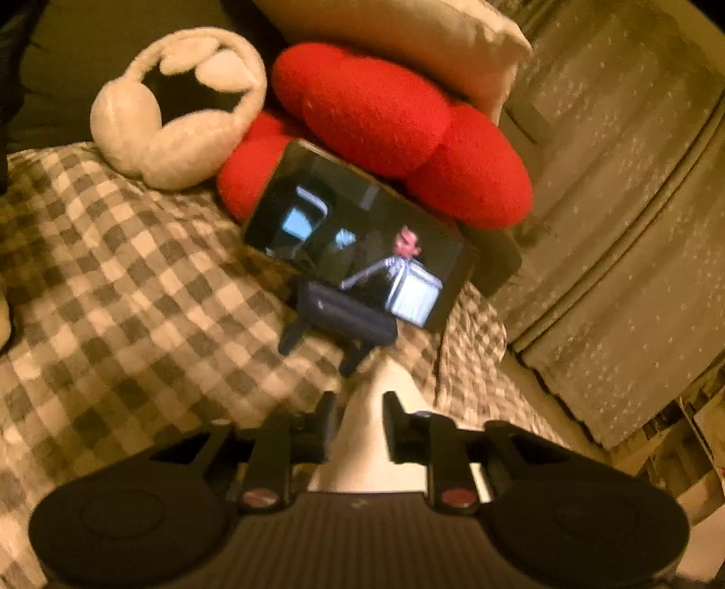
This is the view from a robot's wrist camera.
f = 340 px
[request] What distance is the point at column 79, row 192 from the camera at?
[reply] 183 millimeters
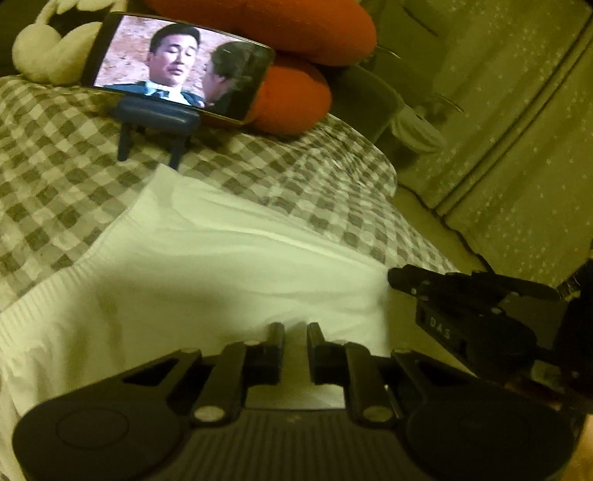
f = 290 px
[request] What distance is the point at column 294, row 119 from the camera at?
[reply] 347 millimeters
